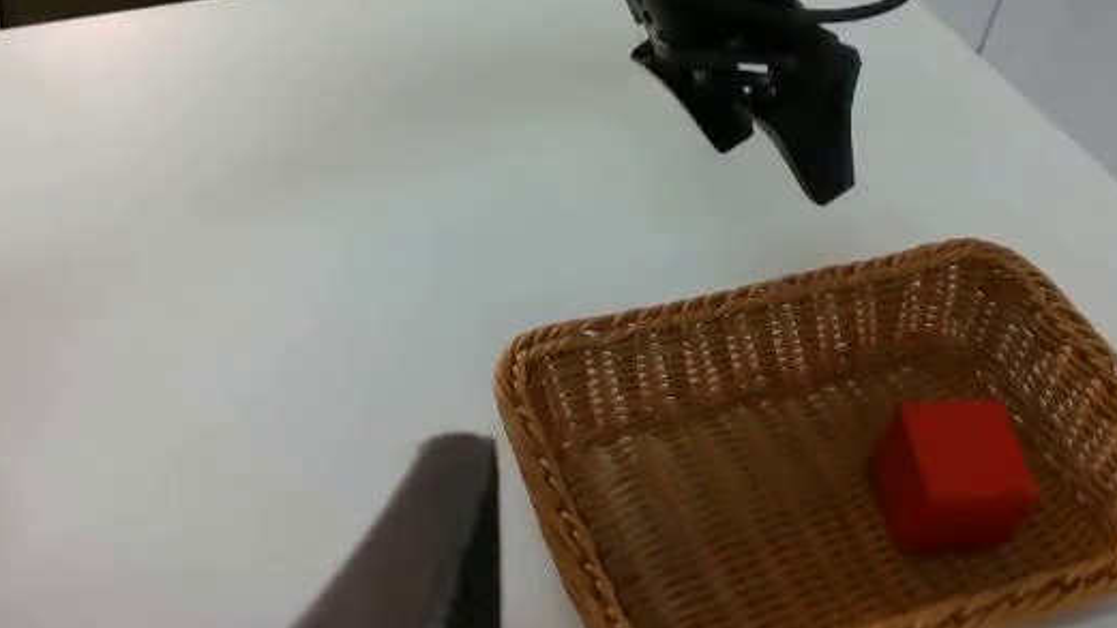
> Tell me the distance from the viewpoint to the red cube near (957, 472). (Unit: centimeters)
56.5 centimeters
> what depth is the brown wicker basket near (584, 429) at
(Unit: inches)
24.3 inches
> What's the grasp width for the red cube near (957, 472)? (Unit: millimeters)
72 millimeters
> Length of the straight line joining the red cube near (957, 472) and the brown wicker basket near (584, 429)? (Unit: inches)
6.6 inches
